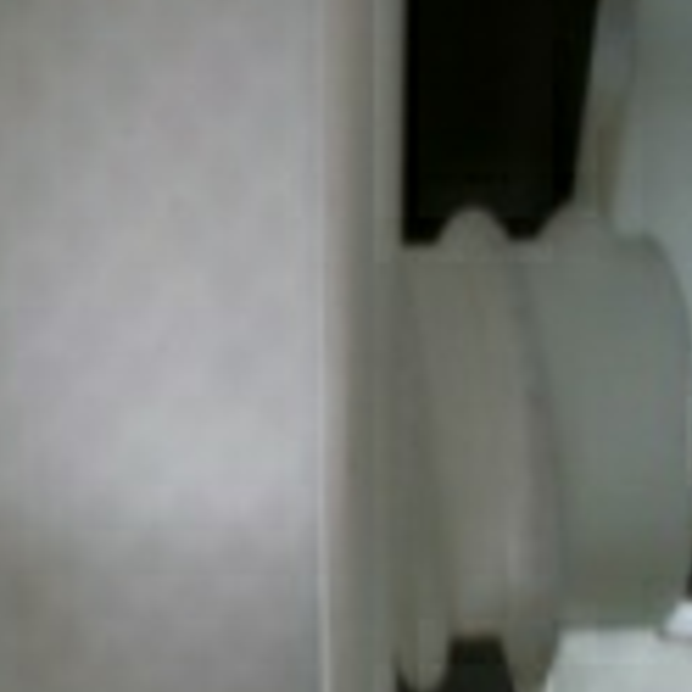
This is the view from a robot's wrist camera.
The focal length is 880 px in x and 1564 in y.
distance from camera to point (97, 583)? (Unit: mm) Around 101 millimeters.
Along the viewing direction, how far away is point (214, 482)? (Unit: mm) Its depth is about 100 millimeters.
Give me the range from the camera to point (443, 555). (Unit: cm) The camera is 7.1 centimeters from point (443, 555).
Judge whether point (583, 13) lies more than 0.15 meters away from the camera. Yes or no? no
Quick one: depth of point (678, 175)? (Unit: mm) Maybe 95 millimeters.
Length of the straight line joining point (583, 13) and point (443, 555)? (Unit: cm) About 4.8 centimeters, straight-line.
